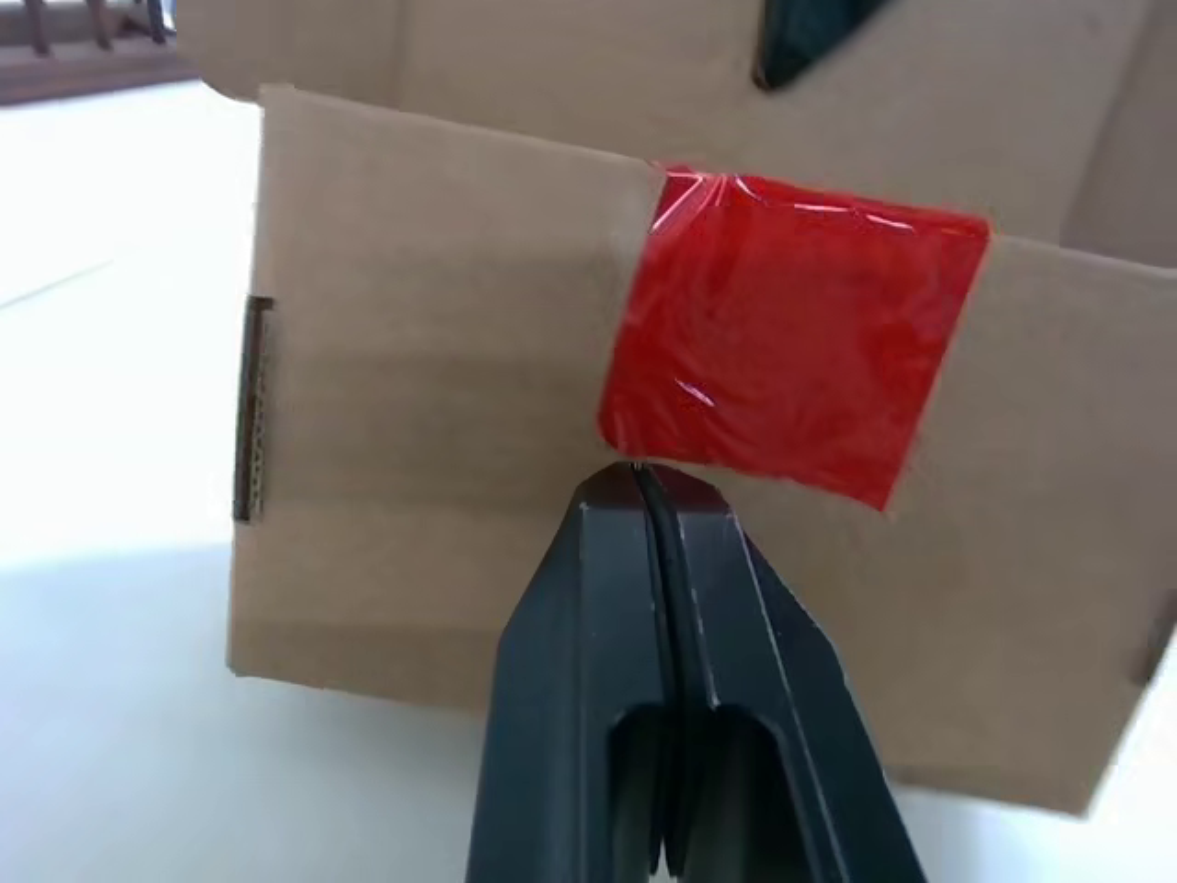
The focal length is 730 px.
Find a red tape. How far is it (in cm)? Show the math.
Pixel: (791, 350)
Endpoints: (629, 298), (939, 366)
Size in the image = √((939 − 629)² + (366 − 298)²) = 317 px
Actual size ≈ 4.1 cm
Distance from the camera = focal length × actual size ÷ size in the image = 730 × 4.1 ÷ 317 = 9.4 cm
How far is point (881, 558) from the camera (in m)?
0.10
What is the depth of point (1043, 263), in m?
0.09
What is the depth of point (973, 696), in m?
0.10
